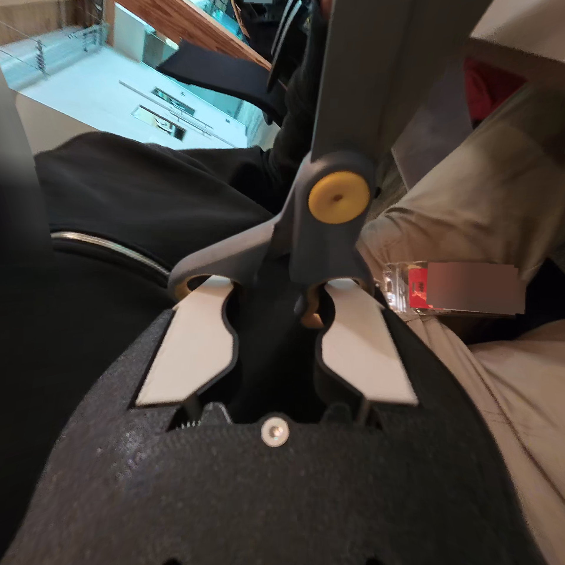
(1) What depth does the camera see the surface at <417, 152> at in centimeters? Answer in JSON.
Solution: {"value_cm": 65.5}
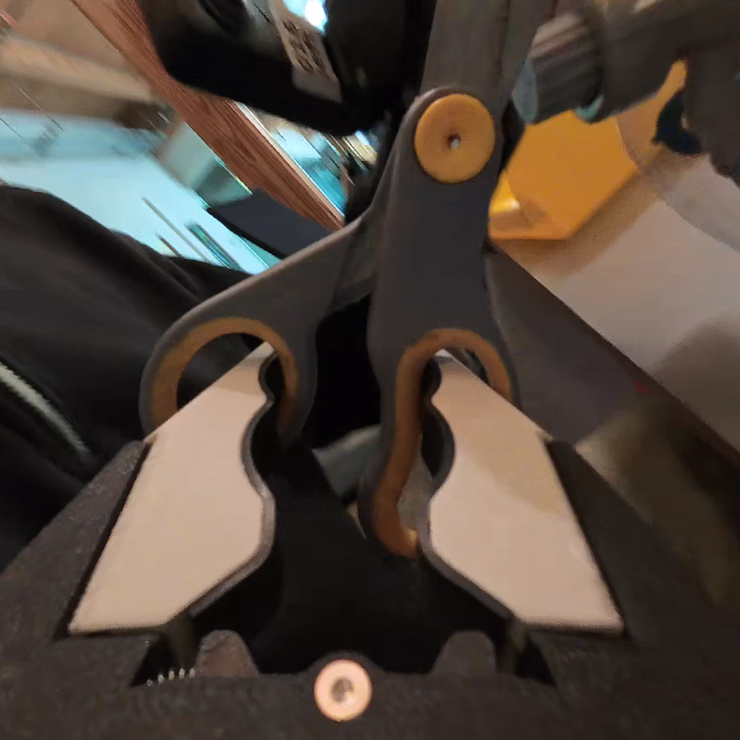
(2) What depth does the camera see the surface at <39, 566> at in centimeters? Answer in JSON.
Solution: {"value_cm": 6.7}
